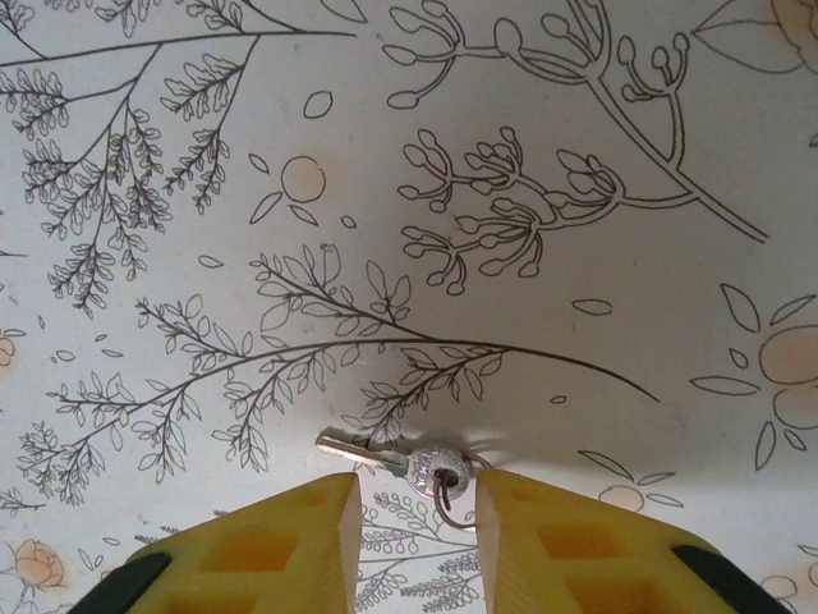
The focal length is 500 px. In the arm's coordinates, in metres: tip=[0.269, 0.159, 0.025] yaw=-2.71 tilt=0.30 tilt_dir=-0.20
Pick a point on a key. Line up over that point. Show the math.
Key: at (384, 453)
Spot straight below the gripper: (433, 457)
Gap right in the picture ≈ -0.011 m
Gap up in the picture ≈ 0.000 m
Picture right, in the arm's axes = (cos(yaw), sin(yaw)) = (cos(-2.71), sin(-2.71)) = (-0.908, -0.418)
Picture up, in the arm's axes = (-sin(yaw), cos(yaw)) = (0.418, -0.908)
Move = gap right * picture right + gap up * picture up = -0.011 * (-0.908, -0.418) + 0.000 * (0.418, -0.908) = (0.010, 0.005) m
New position = tip + move = (0.269, 0.159) + (0.010, 0.005) = (0.279, 0.164) m
Length of the move = sqrt(0.010^2 + 0.005^2) = 0.011 m
Lined up already (within 0.02 m)? 0.011 < 0.02, so yes
